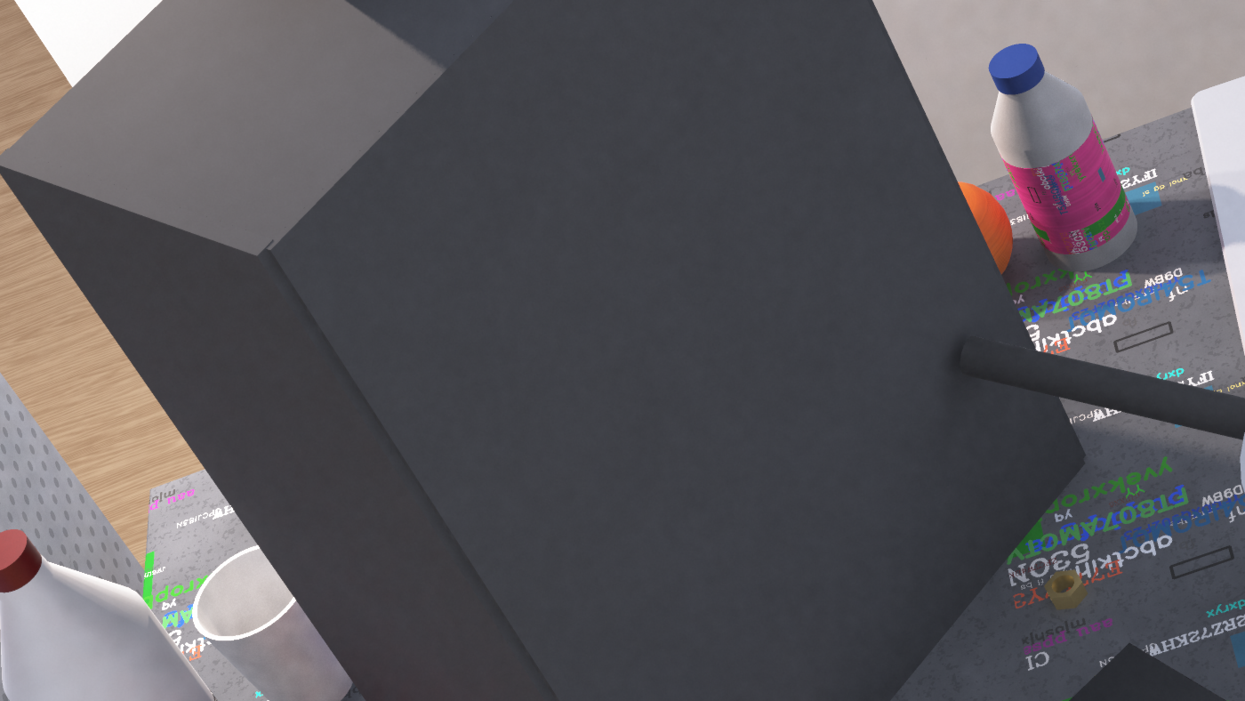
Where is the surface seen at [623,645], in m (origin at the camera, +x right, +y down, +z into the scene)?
(0.001, 0.149, 1.814)

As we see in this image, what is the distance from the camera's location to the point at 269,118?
167.6 cm

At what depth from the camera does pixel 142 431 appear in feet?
11.836

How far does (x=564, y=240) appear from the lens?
67.72 inches

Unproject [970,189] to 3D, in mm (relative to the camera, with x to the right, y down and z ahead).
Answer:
(209, -97, 2157)

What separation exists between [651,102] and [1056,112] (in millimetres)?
426

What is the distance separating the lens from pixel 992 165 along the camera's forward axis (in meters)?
2.633

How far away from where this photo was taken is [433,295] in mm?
1671

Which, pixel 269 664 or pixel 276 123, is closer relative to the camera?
pixel 276 123

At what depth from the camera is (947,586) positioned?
6.499 ft

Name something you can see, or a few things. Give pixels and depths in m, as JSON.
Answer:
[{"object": "bottle", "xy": [1058, 164], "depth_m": 2.102}]

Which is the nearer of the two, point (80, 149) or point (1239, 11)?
point (80, 149)

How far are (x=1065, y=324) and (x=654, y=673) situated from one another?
0.426 m

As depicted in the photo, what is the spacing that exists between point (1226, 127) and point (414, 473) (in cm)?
70.3

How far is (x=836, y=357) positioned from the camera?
1.874 m

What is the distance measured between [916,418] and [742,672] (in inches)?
6.69

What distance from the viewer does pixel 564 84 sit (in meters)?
1.696

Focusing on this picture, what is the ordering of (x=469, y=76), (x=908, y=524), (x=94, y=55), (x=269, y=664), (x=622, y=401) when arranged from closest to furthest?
(x=469, y=76) → (x=622, y=401) → (x=908, y=524) → (x=269, y=664) → (x=94, y=55)
